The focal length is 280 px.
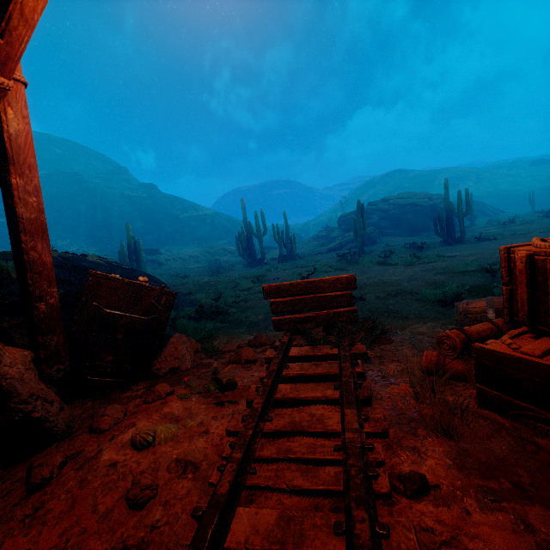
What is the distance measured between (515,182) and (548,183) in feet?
20.0

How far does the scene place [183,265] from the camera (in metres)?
30.8

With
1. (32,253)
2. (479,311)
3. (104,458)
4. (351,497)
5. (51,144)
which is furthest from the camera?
(51,144)

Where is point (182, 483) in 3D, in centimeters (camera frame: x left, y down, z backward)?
(57, 129, -170)

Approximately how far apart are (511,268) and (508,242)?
586 inches

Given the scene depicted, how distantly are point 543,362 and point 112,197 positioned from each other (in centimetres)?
6239

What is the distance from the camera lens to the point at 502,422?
1.80 metres

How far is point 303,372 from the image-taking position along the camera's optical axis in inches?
109

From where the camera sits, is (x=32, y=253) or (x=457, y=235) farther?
(x=457, y=235)

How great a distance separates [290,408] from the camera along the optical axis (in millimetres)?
2391

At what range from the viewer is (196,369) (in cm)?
354

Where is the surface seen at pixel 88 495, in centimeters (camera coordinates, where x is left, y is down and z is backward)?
(113, 134, -167)

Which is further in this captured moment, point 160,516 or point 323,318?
point 323,318

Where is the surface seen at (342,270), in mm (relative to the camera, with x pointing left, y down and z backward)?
(-3158, -221, -12875)

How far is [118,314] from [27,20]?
2694mm

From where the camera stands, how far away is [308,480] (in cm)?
157

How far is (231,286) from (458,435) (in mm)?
11589

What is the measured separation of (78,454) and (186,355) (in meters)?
1.72

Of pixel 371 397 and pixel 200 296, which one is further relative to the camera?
pixel 200 296

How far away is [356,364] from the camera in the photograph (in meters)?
2.71

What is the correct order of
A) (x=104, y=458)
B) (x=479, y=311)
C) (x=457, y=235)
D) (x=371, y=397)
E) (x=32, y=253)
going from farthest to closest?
(x=457, y=235) > (x=479, y=311) > (x=32, y=253) > (x=371, y=397) > (x=104, y=458)

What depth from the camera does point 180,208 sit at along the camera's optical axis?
59500mm

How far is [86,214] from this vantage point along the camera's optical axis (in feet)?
154
